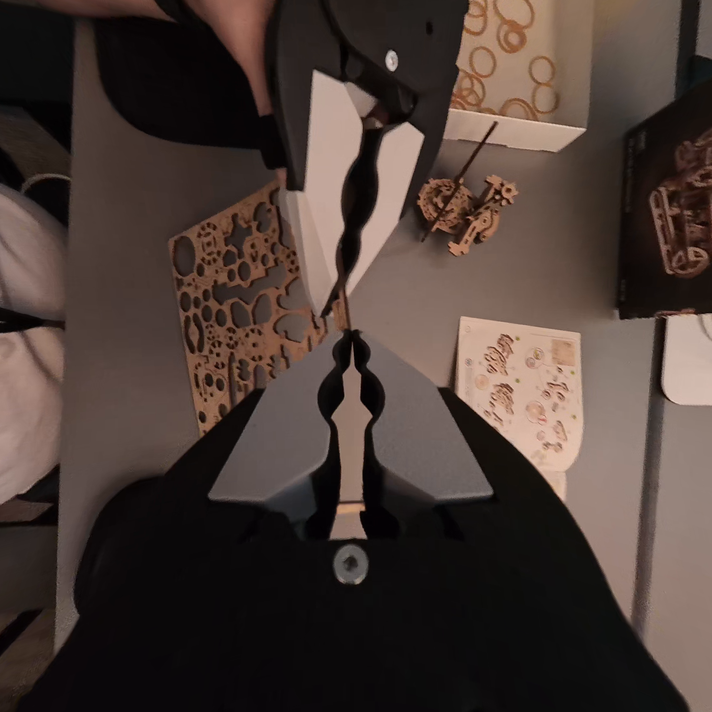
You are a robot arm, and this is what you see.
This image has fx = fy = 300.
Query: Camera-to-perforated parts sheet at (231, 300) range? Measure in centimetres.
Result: 22.1
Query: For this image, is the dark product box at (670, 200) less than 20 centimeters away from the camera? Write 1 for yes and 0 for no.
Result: 0
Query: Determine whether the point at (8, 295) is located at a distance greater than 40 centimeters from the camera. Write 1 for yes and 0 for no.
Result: 0
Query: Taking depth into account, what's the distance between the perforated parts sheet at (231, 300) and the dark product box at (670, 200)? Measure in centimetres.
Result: 40.4
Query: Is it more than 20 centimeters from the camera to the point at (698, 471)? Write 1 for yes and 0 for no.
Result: 1
